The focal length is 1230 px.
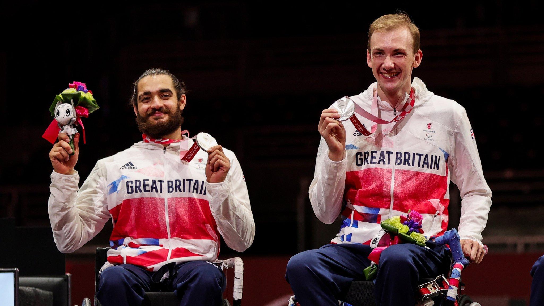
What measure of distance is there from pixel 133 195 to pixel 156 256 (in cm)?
43

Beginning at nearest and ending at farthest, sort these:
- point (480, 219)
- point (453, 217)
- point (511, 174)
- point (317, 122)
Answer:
point (480, 219), point (453, 217), point (511, 174), point (317, 122)

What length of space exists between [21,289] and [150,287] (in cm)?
127

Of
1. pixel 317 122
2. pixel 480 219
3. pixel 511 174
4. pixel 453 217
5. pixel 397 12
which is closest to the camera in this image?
pixel 480 219

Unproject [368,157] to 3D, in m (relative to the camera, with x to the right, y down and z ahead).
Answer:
(0.47, 0.02, 5.96)

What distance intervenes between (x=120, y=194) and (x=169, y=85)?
28.9 inches

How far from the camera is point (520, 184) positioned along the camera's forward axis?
14.2 m

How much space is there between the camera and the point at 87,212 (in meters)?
6.55

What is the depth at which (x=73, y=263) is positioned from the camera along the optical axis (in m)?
10.4

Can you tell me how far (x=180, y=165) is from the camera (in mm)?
6602

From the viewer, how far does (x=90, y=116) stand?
17359 mm

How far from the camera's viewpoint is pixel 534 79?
17.8 metres

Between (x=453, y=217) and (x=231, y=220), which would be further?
(x=453, y=217)

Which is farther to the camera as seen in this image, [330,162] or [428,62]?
[428,62]

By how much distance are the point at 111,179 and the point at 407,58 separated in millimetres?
1749

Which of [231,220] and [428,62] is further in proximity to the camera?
[428,62]

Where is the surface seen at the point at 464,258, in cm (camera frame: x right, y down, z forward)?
(78, 43, 499)

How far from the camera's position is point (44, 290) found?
7.04m

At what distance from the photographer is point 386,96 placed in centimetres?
613

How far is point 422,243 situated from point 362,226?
57 centimetres

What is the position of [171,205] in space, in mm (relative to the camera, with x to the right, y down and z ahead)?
(-521, 271, 6398)

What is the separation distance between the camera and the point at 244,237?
20.7 ft

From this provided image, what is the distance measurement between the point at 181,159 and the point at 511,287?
411 cm
